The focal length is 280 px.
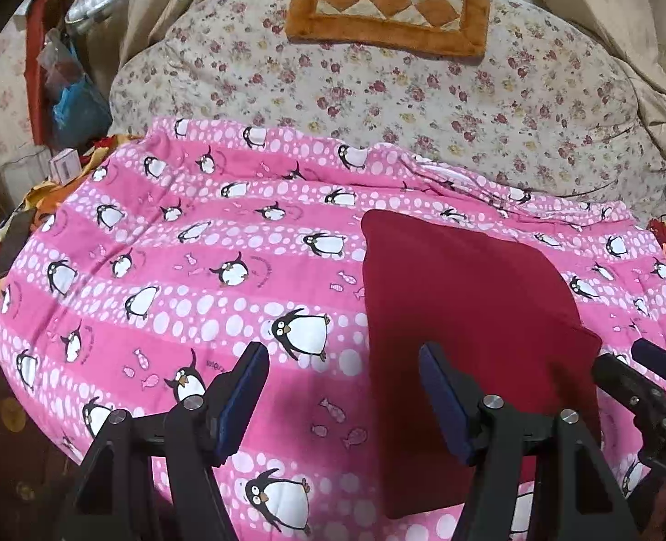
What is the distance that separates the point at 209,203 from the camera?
43.6cm

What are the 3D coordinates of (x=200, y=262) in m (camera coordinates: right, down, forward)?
(-0.158, -0.010, 0.312)

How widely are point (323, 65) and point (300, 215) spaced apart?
1.055ft

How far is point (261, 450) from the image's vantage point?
0.17 metres

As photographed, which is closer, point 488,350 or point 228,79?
point 488,350

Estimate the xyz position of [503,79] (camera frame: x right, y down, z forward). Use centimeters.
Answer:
(33.7, -38.7, 39.0)

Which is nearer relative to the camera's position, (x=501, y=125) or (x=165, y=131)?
(x=501, y=125)

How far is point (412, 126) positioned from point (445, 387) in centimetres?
48.2

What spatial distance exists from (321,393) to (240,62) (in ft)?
2.07

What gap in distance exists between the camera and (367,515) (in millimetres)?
141

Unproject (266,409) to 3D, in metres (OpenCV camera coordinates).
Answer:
(-0.052, 0.107, 0.195)

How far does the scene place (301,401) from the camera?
20.0 centimetres

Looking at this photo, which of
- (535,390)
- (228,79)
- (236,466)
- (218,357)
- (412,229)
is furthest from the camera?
(228,79)

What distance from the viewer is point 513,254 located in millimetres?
234

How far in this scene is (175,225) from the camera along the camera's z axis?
39.5cm

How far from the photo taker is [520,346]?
163 mm

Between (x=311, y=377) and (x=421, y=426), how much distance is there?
0.10 meters

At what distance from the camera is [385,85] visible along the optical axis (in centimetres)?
43.8

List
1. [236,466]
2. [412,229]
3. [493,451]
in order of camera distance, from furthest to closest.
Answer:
[412,229] → [236,466] → [493,451]

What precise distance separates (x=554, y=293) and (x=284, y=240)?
0.31 metres

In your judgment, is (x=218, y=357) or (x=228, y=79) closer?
(x=218, y=357)

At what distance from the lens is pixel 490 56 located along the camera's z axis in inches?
14.49

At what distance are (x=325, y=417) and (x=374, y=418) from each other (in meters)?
0.04
